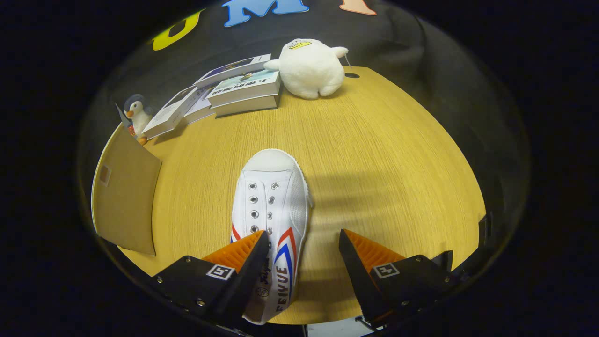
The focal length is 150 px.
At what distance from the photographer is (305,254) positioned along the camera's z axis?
160mm

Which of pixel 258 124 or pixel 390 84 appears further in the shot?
pixel 390 84

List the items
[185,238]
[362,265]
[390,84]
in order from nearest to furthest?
[362,265] < [185,238] < [390,84]

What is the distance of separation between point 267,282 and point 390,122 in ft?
1.137

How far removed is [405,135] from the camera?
0.236 meters

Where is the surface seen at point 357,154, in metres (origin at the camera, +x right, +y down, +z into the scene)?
(0.081, -0.034, 0.222)

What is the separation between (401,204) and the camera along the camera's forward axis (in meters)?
0.176

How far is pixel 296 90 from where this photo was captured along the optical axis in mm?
295

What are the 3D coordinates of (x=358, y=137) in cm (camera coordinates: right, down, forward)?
(9.0, -7.0, 23.9)

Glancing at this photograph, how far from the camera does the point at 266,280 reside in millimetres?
109

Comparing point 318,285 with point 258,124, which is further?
point 258,124

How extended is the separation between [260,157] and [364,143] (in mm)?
163

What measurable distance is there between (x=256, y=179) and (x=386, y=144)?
0.688 feet

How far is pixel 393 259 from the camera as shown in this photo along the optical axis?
81 mm

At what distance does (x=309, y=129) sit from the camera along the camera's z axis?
0.840 feet

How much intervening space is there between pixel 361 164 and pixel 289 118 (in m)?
0.166

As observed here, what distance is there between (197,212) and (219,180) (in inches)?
2.87

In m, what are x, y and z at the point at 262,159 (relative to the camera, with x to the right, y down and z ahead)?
(-0.051, -0.021, 0.182)

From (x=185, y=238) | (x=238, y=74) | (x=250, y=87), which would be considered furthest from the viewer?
(x=238, y=74)

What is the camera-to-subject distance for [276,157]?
180 millimetres

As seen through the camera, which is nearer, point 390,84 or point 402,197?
point 402,197

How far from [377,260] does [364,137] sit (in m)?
0.215

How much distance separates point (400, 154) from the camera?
0.215 meters
